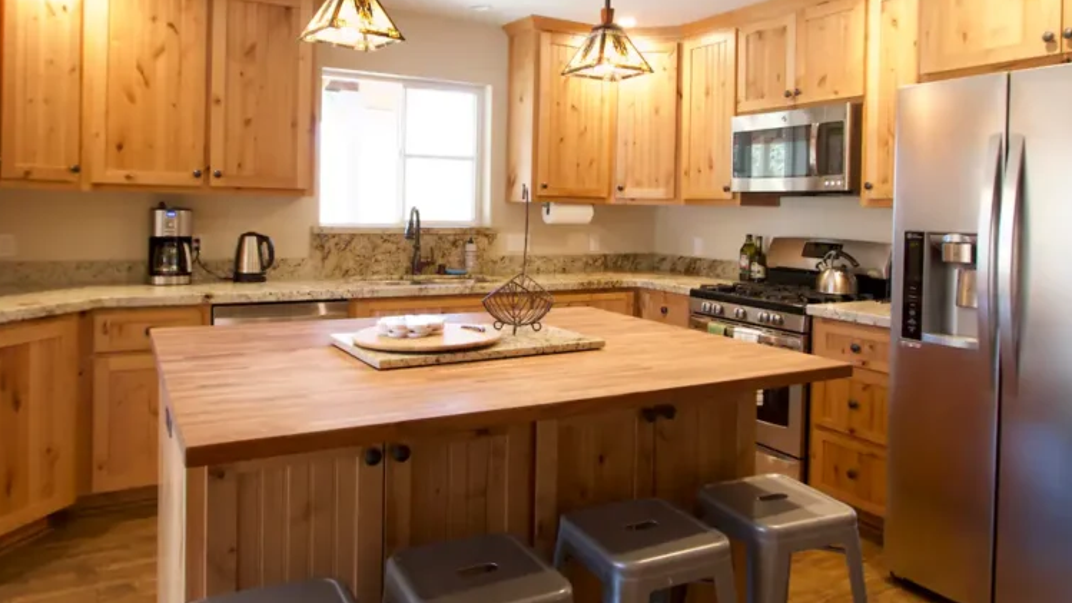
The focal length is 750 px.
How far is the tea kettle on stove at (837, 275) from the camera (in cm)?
376.6
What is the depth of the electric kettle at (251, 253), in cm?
390.8
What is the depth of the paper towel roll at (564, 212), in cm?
473.4
